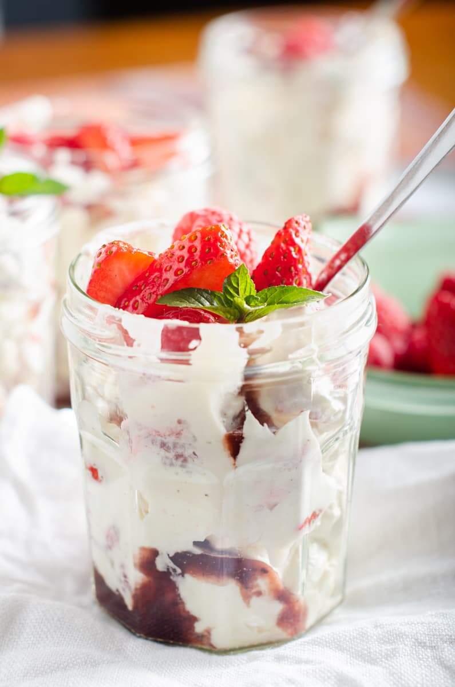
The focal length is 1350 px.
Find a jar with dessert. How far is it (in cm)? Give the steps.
Pixel: (216, 425)
Edges: (209, 208), (223, 648)
Span in the image = √((223 - 209)² + (648 - 208)²) = 440 px
True span ≈ 12.0 cm
Distance from the camera = focal length × true span / span in the image = 1350 × 12.0 / 440 = 36.8 cm
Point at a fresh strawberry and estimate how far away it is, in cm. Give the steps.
Pixel: (184, 270)
Edges: (117, 307), (232, 240)
Span in the image = √((232 - 117)² + (307 - 240)²) = 133 px
True span ≈ 3.6 cm
Distance from the camera = focal length × true span / span in the image = 1350 × 3.6 / 133 = 36.5 cm
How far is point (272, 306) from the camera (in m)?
0.353
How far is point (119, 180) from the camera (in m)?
0.530
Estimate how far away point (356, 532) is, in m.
0.436
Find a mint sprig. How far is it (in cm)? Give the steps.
Pixel: (240, 297)
Edges: (157, 300), (324, 296)
Span in the image = √((324 - 157)² + (300 - 296)²) = 167 px
True span ≈ 4.4 cm
Distance from the camera = focal length × true span / span in the image = 1350 × 4.4 / 167 = 35.6 cm
